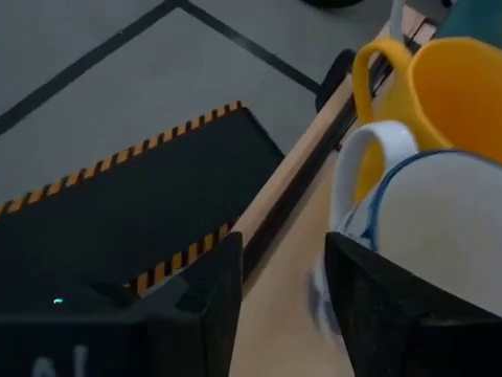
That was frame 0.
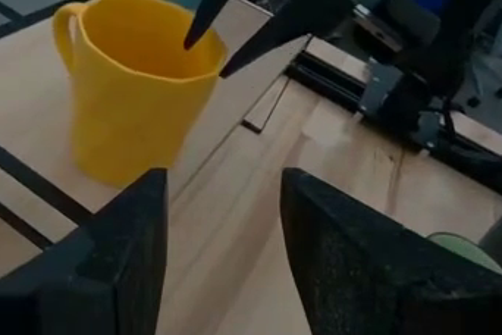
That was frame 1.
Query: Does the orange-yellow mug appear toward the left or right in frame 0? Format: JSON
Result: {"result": "right"}
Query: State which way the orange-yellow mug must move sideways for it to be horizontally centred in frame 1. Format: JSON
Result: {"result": "right"}
